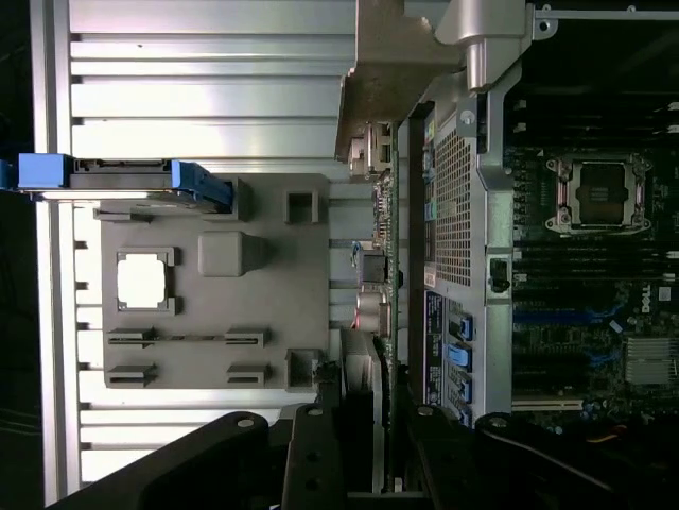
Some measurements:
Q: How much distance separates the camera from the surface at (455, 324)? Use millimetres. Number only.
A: 369
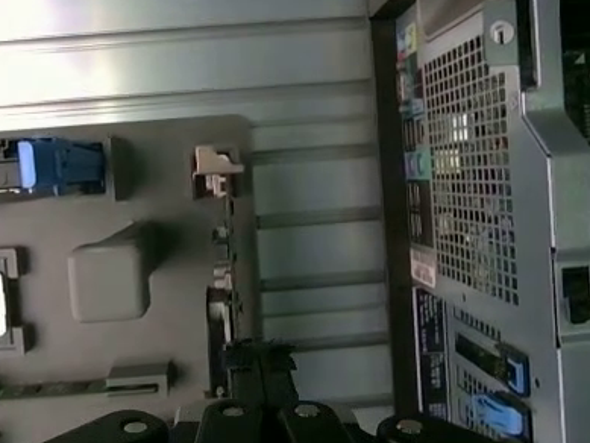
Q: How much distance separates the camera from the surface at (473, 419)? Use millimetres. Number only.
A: 350
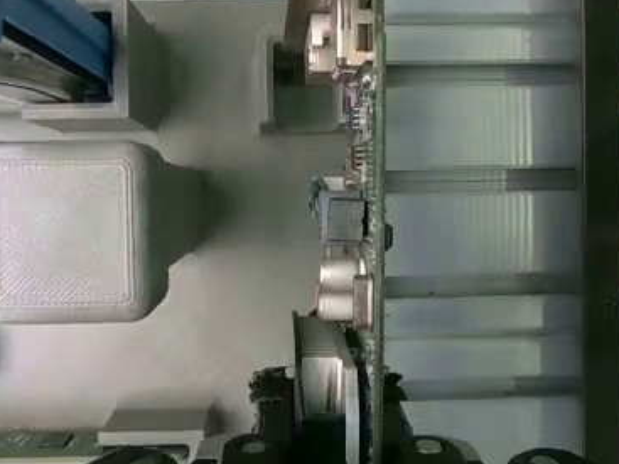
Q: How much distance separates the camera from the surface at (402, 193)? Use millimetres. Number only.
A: 251
